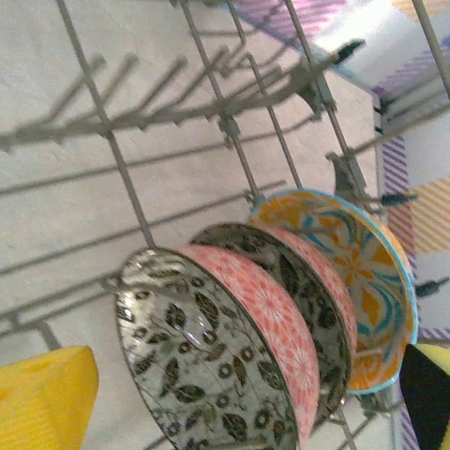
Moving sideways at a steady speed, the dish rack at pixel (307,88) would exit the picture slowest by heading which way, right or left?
Left.
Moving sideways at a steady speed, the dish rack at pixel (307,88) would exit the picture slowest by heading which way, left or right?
Left.
